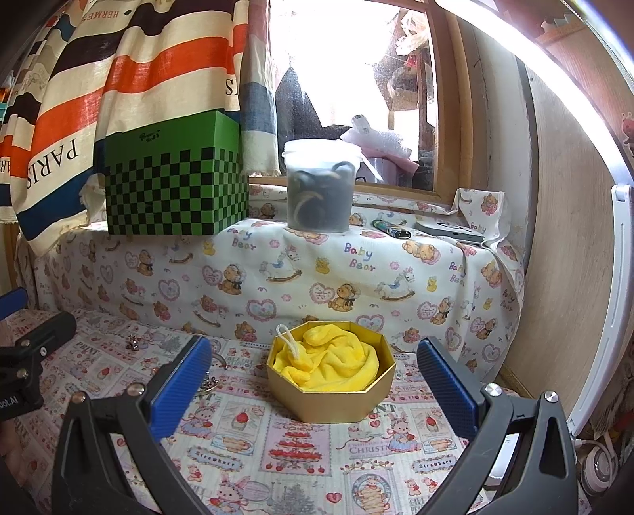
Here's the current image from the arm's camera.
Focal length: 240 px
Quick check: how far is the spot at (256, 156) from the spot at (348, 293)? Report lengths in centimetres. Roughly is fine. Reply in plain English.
It comes to 20 cm.
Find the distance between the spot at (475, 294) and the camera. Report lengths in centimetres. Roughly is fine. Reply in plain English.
Approximately 27 cm.
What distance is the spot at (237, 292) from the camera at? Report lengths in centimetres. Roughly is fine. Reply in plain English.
28 cm from the camera.
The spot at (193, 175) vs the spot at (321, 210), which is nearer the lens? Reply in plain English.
I'd say the spot at (193, 175).
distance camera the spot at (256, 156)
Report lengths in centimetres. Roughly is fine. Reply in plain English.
Roughly 27 cm from the viewpoint.
